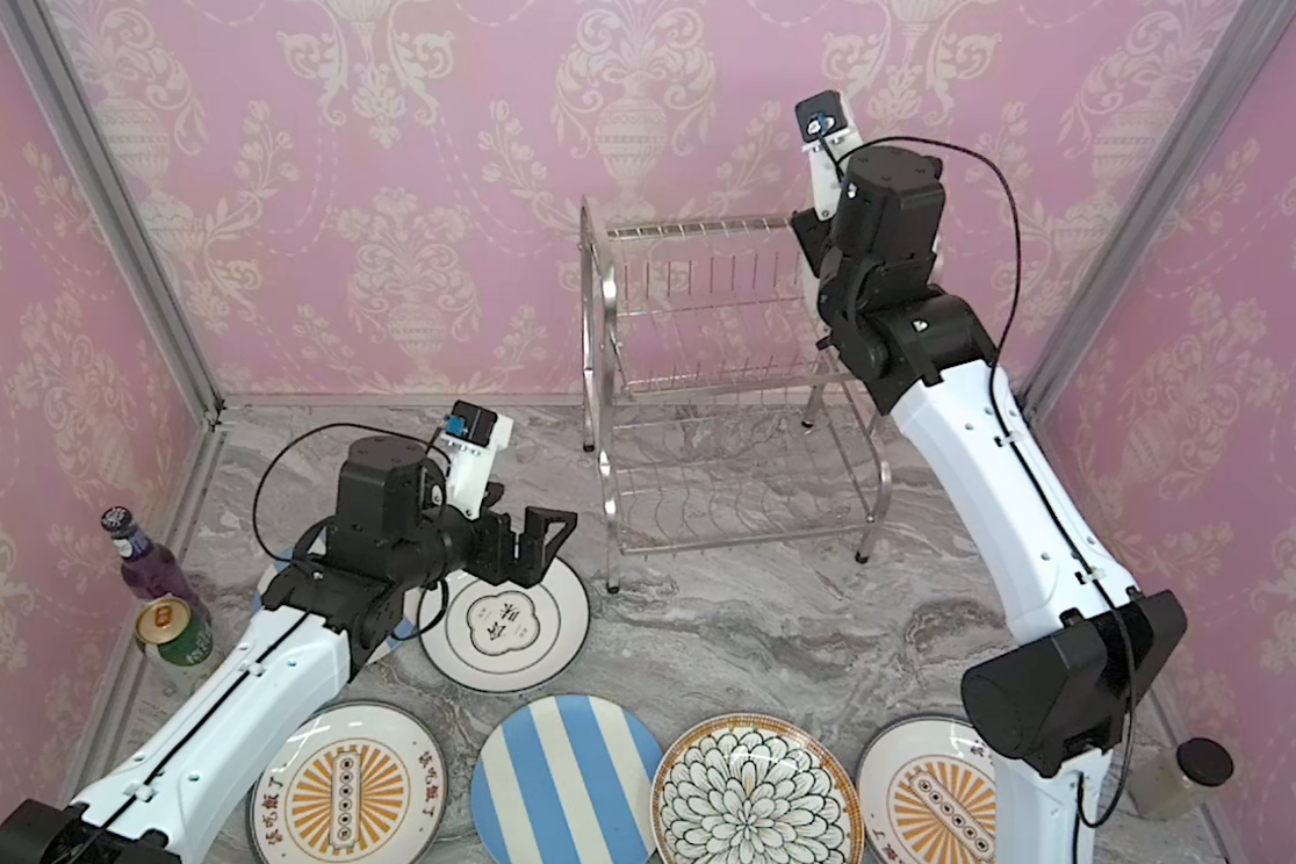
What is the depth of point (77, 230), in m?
0.968
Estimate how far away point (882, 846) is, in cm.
83.5
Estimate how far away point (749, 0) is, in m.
0.855
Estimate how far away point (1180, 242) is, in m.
1.012
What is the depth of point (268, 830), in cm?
84.9
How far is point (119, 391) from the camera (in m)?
1.055
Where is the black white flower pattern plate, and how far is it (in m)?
(758, 819), 0.860 m
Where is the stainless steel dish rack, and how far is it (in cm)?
(700, 426), 120.8 cm
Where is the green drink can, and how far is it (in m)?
(180, 633), 0.881 m
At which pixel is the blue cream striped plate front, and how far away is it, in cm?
(567, 794), 88.1 cm
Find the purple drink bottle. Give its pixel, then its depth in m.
(149, 569), 0.895 m
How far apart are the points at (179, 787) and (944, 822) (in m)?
0.723
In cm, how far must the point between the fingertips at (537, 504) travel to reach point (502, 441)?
10.8
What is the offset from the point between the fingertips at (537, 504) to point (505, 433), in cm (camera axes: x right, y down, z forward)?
-2.3, -6.2, -8.6
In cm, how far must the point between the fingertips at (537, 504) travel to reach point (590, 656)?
24.6
